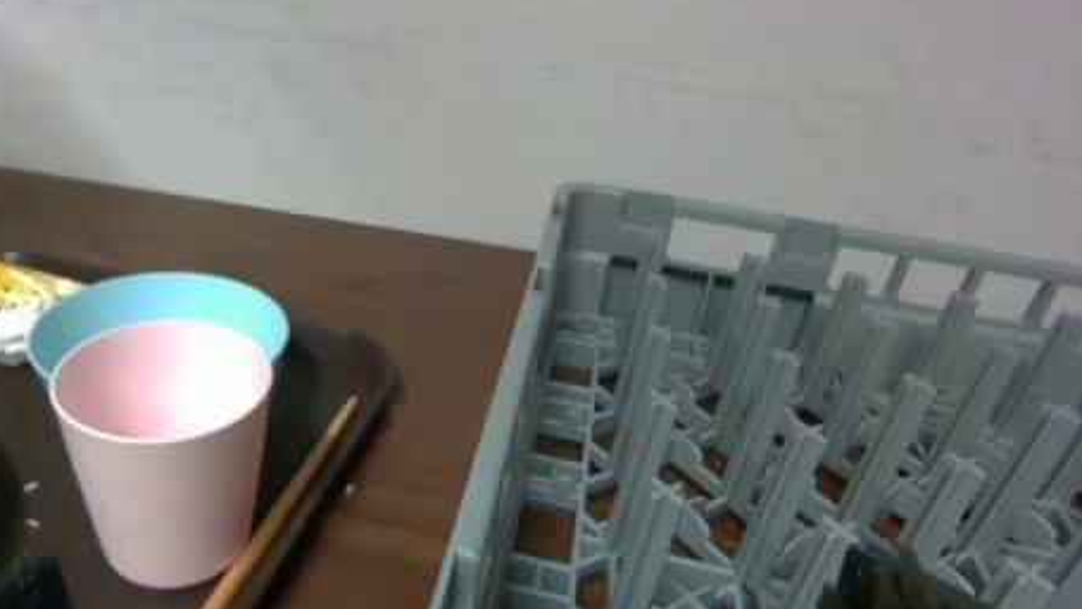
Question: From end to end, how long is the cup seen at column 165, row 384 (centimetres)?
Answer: 9.9 centimeters

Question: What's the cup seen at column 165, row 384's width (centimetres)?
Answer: 6.2 centimeters

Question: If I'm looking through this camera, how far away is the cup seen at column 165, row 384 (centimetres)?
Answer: 30.4 centimeters

